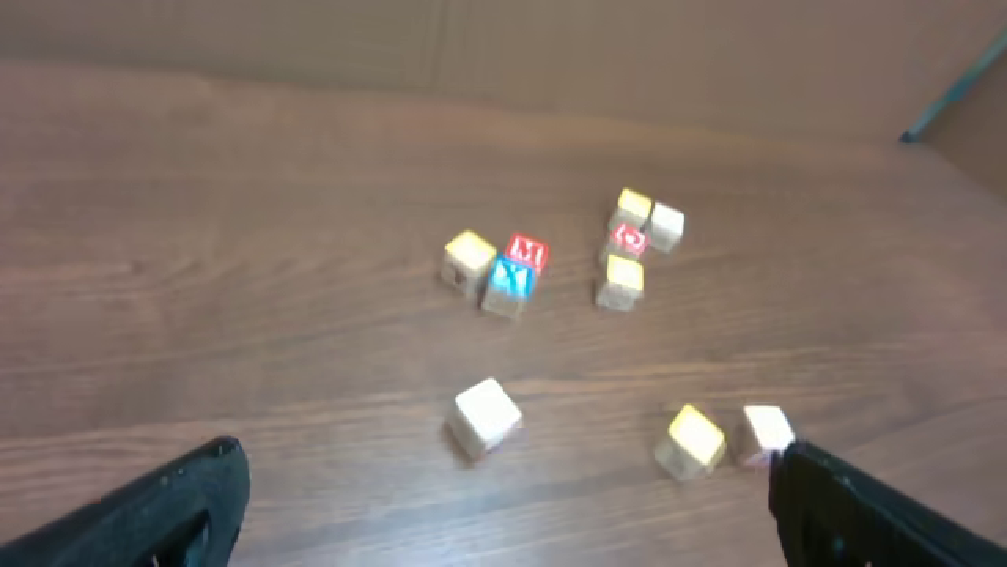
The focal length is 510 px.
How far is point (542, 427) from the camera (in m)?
0.336
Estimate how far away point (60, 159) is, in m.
0.382
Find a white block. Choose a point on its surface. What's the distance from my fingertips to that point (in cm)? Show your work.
Where the fingertips would meet: at (500, 466), depth: about 9.5 cm
White block: at (483, 418), depth: about 29.7 cm
Forward = object depth - fingertip depth = 29.7 - 9.5 = 20.2 cm
Right of the fingertips: about -1.2 cm
Down from the fingertips: about 4.4 cm
Straight-line distance = sqrt(forward^2 + right^2 + down^2) = sqrt(20.2^2 + (-1.2)^2 + 4.4^2) = 20.7 cm
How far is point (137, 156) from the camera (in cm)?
40.4
